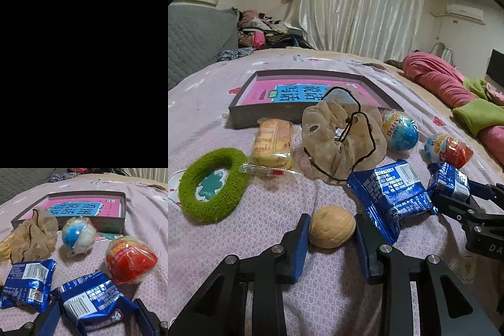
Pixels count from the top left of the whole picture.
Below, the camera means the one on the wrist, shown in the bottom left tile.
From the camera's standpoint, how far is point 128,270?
0.100 m

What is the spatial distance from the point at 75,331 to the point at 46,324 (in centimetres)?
3.7

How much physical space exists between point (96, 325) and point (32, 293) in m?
0.074

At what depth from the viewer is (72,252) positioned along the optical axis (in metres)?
0.160

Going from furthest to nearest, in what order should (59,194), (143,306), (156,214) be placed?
(59,194)
(156,214)
(143,306)

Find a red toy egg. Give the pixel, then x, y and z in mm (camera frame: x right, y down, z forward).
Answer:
[130, 261], at (40, 8, 101)

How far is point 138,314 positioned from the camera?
84 millimetres

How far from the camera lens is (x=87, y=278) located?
0.118 m

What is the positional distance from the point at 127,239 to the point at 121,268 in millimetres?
35

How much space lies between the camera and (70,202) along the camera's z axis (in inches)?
16.10

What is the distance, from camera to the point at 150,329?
5.9cm

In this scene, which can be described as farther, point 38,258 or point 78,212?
point 78,212

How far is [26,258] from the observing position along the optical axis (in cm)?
15.9

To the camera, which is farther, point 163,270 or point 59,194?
point 59,194

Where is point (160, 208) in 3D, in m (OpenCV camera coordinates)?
(0.248, -0.158, 0.326)

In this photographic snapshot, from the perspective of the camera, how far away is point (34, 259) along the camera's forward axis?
6.33 inches

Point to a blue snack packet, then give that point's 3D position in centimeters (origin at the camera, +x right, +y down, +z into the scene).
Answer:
[92,304], at (0.7, 4.4, 9.4)

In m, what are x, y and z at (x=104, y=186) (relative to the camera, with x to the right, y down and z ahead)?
(0.092, -0.336, 0.543)

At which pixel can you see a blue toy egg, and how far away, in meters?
(76, 236), 0.153 meters

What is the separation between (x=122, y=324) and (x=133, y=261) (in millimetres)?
63
